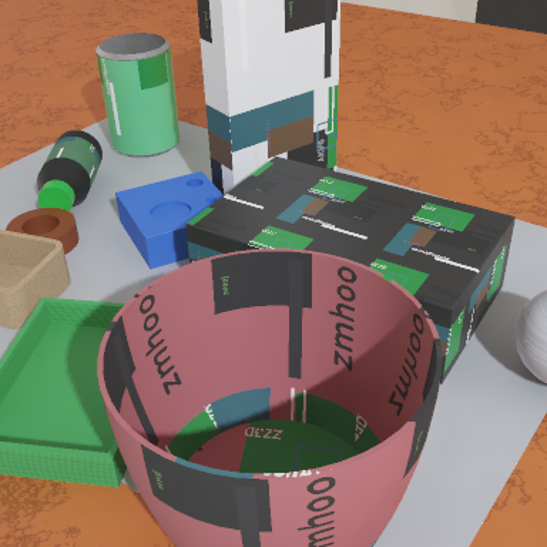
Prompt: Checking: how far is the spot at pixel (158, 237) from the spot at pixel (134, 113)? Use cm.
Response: 20.4 cm

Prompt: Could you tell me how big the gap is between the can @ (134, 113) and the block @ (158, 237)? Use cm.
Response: 10.8 cm

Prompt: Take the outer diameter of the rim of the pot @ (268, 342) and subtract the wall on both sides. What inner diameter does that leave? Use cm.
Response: 15.6 cm

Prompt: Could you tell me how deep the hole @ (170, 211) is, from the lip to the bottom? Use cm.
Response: 0.4 cm

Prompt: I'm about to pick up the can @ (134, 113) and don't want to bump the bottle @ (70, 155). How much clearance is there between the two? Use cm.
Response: 3.5 cm

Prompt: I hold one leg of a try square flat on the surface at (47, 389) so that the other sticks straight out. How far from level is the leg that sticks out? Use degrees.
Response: 90°

